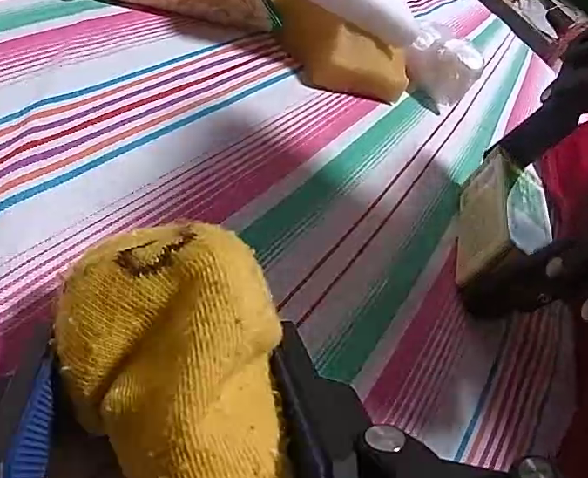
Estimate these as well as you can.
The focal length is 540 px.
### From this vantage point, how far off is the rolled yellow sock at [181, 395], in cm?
8.5 centimeters

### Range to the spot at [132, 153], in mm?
169 millimeters

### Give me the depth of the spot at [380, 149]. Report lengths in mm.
249 millimeters

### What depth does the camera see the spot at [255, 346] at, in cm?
9.7 centimeters

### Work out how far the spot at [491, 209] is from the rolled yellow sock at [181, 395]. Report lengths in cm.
17.0 centimeters

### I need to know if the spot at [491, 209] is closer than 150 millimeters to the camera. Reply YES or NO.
NO

